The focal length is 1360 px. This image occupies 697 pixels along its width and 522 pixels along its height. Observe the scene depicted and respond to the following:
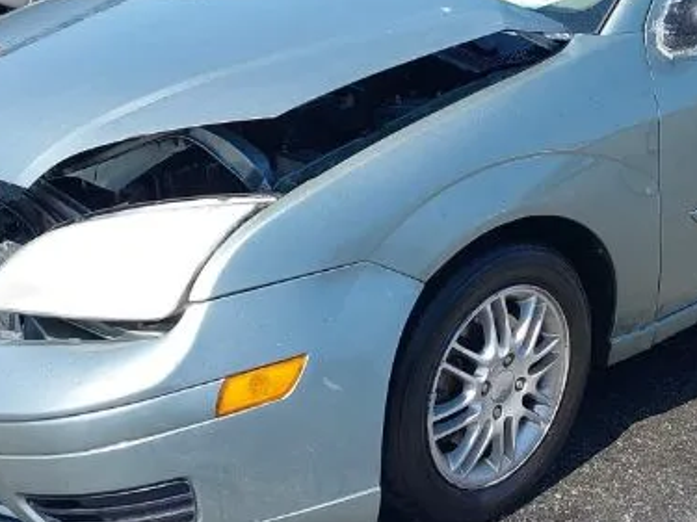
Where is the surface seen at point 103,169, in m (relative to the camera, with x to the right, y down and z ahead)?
(-0.54, -0.20, 3.09)

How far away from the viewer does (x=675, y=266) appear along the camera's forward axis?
3.37 m

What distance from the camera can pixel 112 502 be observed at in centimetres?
264

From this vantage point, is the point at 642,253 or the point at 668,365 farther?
the point at 668,365

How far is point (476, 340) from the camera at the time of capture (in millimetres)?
3047

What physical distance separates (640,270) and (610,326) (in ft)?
0.52

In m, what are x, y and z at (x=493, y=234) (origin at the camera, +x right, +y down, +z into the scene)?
(0.32, -0.06, 2.97)

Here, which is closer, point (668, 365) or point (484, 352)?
point (484, 352)

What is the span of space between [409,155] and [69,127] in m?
0.70

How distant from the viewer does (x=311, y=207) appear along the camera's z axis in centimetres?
265

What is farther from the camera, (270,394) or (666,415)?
(666,415)

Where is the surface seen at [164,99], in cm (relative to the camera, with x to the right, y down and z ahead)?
(-38, -34, 287)

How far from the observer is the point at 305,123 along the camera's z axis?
3.07 m

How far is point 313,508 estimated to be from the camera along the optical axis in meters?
2.74

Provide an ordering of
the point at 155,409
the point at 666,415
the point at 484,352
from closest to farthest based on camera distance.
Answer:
the point at 155,409, the point at 484,352, the point at 666,415

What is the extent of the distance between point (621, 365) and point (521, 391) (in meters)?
0.93

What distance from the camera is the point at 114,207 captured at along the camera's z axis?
2963 millimetres

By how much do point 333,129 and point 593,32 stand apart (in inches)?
26.7

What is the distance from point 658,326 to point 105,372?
4.98 ft

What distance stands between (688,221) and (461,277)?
0.77 m

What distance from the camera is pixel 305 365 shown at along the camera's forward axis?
2616mm

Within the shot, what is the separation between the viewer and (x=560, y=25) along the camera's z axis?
323 cm

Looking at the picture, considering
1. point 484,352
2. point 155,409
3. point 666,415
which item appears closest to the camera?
point 155,409
